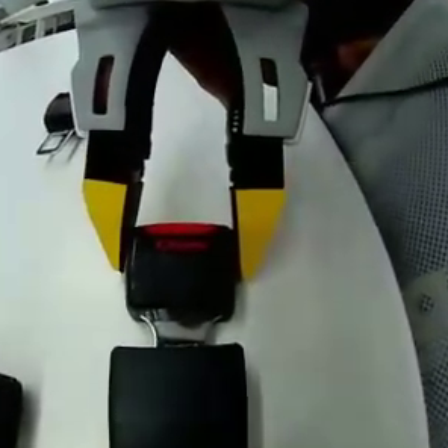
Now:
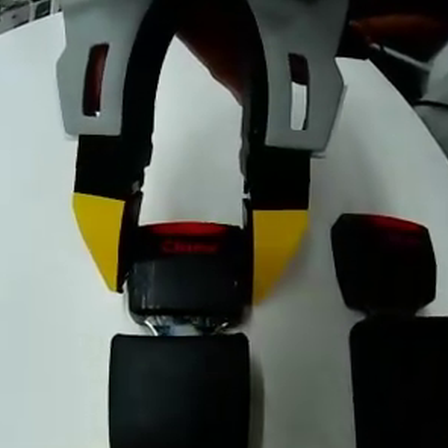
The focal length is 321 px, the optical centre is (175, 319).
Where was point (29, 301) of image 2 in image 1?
out of view
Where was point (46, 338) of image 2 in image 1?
out of view
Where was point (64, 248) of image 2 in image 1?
out of view
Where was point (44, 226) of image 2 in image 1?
out of view
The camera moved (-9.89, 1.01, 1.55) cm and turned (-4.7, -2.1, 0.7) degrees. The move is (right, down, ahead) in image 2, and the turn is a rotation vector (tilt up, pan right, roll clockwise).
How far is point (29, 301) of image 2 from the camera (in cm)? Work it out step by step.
Same point in image 1: out of view, so can't triangulate
Estimated depth ~ 15.3 cm
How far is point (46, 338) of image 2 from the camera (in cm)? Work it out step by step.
Same point in image 1: out of view, so can't triangulate
Estimated depth ~ 14.6 cm
